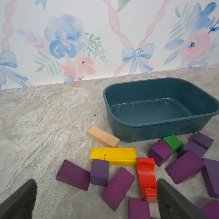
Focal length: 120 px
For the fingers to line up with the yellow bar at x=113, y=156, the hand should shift 3.1 centimetres right.
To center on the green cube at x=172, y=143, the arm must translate right.
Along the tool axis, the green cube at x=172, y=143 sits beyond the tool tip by 13.9 centimetres.
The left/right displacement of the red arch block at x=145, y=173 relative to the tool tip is 8.4 centimetres right.
